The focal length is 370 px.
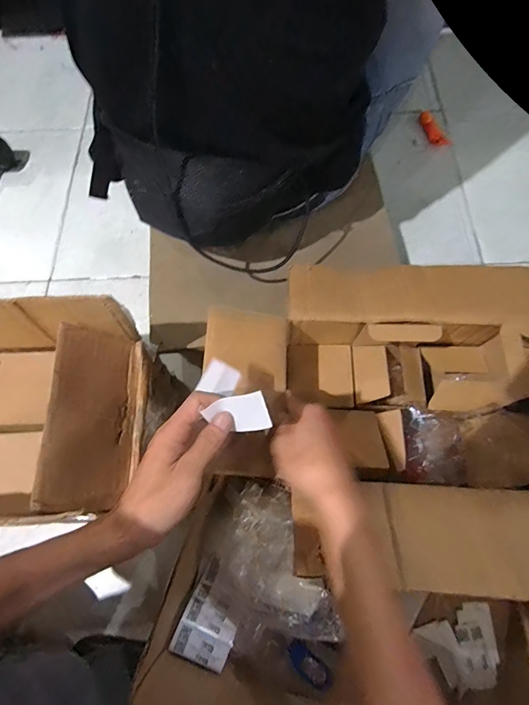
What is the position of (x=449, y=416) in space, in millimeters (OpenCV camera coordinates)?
(262, 91, 520)

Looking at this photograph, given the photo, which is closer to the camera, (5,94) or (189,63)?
(189,63)

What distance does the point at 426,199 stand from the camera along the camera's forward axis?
71.7 cm

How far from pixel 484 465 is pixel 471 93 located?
85.4 cm

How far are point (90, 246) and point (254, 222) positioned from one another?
0.392 m

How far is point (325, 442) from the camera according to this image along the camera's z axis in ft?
1.063

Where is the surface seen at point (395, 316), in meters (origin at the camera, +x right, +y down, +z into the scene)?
(0.171, -0.047, 0.476)

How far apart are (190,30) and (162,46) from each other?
0.029 meters

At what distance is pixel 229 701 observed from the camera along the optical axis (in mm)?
384

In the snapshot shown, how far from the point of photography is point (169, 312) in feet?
1.861

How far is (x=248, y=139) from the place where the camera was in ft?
1.395

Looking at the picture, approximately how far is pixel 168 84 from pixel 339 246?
0.334m

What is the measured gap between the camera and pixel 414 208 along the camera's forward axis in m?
0.711

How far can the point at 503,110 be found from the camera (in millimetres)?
806

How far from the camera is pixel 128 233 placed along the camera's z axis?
71.9cm

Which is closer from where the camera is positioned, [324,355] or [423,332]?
[423,332]

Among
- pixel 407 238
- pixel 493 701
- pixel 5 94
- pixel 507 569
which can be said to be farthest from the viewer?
pixel 5 94

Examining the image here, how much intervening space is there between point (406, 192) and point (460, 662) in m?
0.750

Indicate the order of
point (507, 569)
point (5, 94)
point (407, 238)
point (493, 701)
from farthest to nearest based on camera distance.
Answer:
1. point (5, 94)
2. point (407, 238)
3. point (493, 701)
4. point (507, 569)

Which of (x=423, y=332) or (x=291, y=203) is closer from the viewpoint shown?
(x=423, y=332)

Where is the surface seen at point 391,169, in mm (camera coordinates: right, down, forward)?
(258, -372, 744)

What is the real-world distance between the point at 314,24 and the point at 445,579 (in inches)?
21.50

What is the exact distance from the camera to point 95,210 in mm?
732
